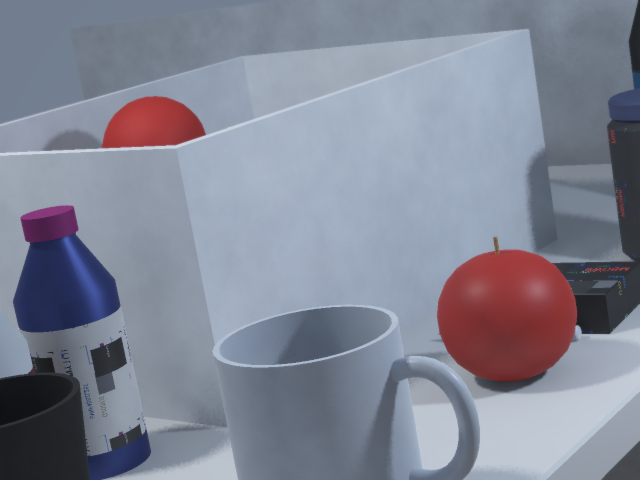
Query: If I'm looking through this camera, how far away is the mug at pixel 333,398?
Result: 63.0 centimeters.
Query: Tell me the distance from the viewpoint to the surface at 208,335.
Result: 83.0 centimeters.
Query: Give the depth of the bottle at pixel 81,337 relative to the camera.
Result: 77.7 centimeters.
